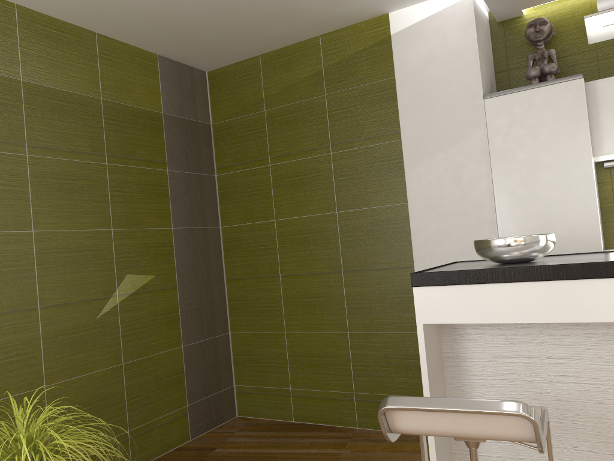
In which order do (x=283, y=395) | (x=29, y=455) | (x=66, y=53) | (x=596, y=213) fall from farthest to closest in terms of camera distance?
(x=283, y=395)
(x=66, y=53)
(x=596, y=213)
(x=29, y=455)

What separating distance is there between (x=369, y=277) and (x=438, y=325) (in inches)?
55.9

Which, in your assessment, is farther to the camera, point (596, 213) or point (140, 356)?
point (140, 356)

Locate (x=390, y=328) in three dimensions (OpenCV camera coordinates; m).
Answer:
(0.55, 0.65, 3.52)

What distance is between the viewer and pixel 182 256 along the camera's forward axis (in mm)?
3839

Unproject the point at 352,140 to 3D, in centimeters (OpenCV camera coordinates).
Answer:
(31, -62, 364)

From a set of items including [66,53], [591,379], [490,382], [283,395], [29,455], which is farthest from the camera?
[283,395]

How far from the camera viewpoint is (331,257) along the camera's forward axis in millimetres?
3739

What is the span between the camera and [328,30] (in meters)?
3.68

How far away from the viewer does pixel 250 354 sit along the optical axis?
4.11 m

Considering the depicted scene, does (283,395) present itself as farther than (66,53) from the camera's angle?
Yes

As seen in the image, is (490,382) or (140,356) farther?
(140,356)

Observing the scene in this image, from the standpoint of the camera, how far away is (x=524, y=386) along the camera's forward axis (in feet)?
6.69

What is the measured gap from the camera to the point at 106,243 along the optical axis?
3.28 meters

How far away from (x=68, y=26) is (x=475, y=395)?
3025 mm

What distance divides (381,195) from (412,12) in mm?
1186

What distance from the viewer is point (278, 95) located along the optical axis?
3.94 meters

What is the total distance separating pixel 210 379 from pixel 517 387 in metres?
2.50

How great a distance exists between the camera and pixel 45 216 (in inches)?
116

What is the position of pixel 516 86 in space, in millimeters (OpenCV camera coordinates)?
(1396, -961, 3543)

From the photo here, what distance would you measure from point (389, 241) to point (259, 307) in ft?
3.84

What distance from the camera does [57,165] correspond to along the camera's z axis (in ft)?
10.0

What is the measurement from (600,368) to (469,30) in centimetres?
217
